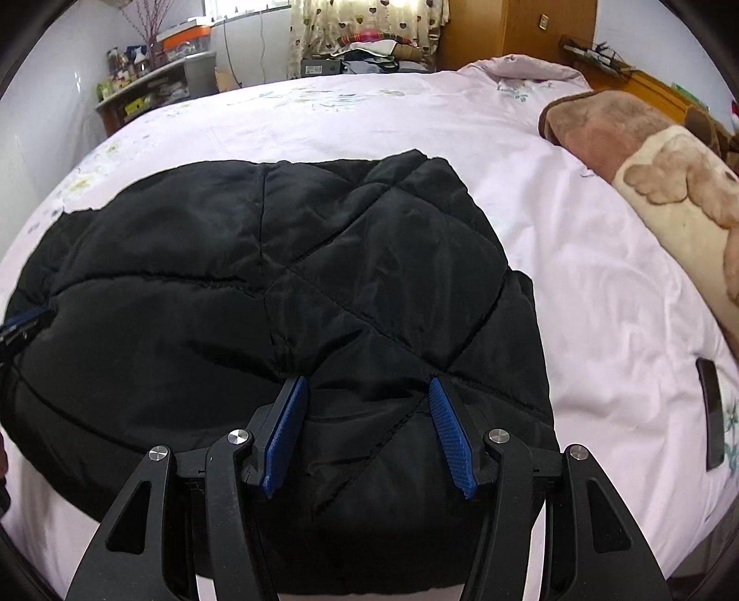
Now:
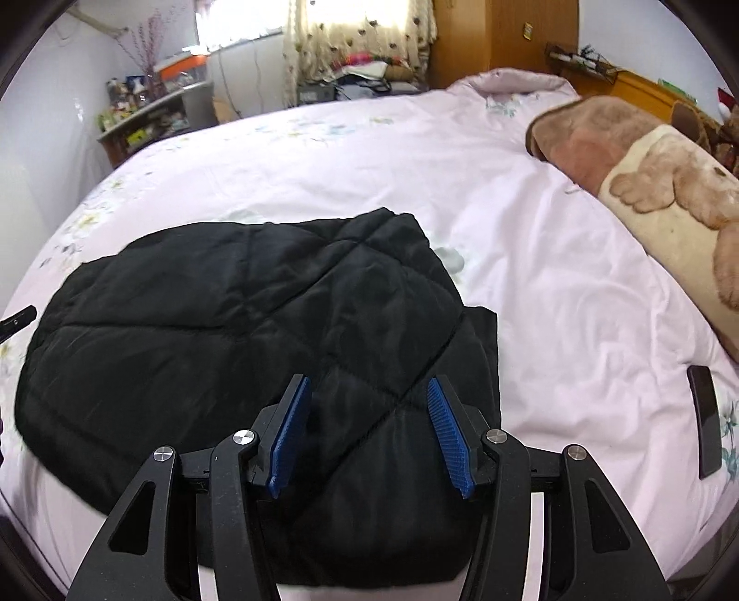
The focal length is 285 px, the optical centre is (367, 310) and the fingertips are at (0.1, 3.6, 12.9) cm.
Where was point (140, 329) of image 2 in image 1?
[135, 280]
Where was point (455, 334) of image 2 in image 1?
[503, 292]
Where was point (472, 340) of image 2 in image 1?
[520, 298]
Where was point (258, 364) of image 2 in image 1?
[279, 325]
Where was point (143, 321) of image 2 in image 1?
[139, 270]
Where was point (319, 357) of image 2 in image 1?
[351, 317]
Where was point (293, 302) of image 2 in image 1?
[318, 252]
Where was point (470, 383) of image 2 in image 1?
[522, 349]
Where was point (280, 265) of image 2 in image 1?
[301, 207]
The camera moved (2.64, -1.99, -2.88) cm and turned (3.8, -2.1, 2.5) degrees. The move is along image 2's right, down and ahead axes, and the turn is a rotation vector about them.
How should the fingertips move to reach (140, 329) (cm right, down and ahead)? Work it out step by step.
In image 1: (135, 280)
Lens distortion: too large to triangulate
Depth ~ 13.7 cm
Right of the camera ~ -14.3 cm
Down from the camera ~ 1.2 cm
Offset = (right, down, depth) - fingertips = (-14.3, 1.2, 13.7) - (0.1, 3.6, 12.9) = (-14.4, -2.4, 0.8) cm
Between the fingers? no
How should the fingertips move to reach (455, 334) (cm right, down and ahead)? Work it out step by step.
In image 1: (503, 292)
Lens distortion: too large to triangulate
Depth ~ 17.0 cm
Right of the camera ~ 5.5 cm
Down from the camera ~ 1.5 cm
Offset = (right, down, depth) - fingertips = (5.5, 1.5, 17.0) - (0.1, 3.6, 12.9) = (5.4, -2.1, 4.1) cm
Between the fingers? no
